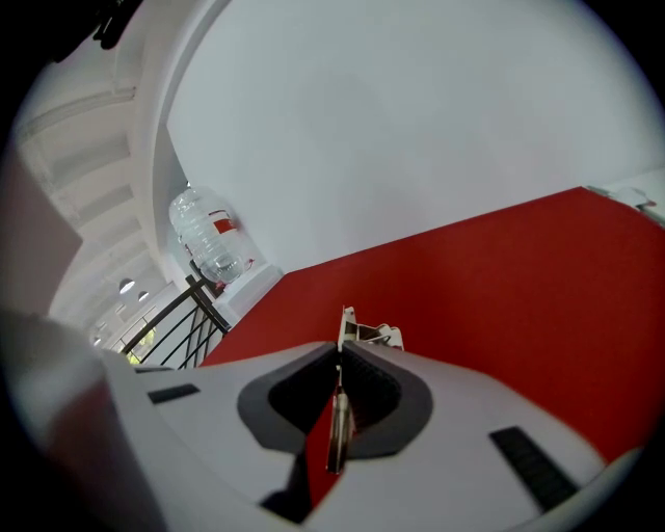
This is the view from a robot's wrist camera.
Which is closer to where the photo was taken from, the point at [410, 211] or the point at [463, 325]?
the point at [463, 325]
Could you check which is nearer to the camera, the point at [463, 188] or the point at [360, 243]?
the point at [463, 188]
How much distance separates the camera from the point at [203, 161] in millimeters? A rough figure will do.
573 millimeters
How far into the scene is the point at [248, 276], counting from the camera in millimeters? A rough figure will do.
640 millimeters
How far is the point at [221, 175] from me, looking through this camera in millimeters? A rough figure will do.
573 millimeters
